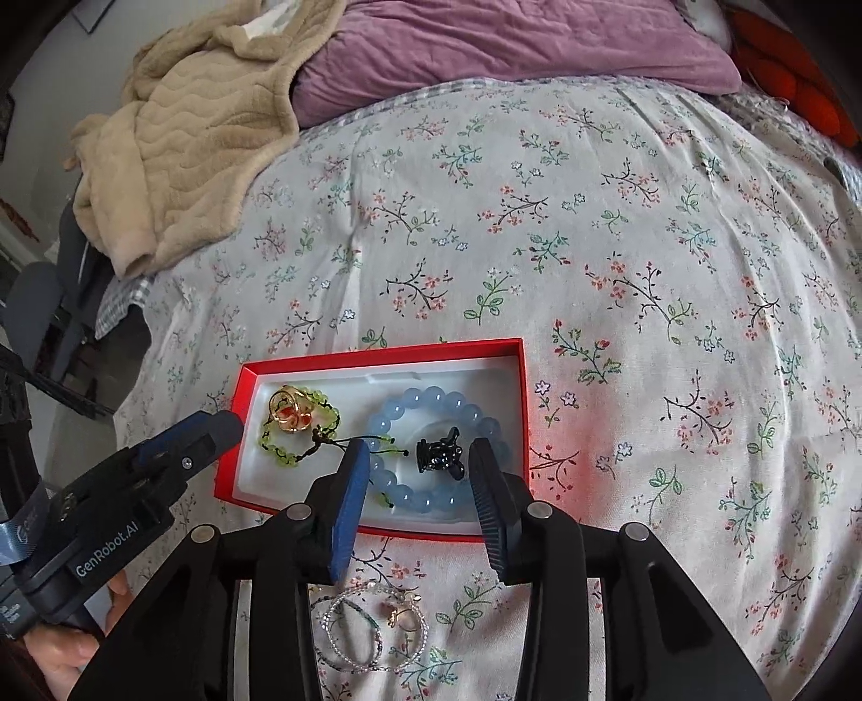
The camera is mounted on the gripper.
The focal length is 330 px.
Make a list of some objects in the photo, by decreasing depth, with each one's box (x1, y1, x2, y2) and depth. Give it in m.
red box: [214, 338, 530, 542], 0.207 m
gold ring: [269, 386, 315, 433], 0.194 m
black hair claw clip: [416, 427, 465, 481], 0.149 m
light blue bead bracelet: [365, 386, 512, 514], 0.145 m

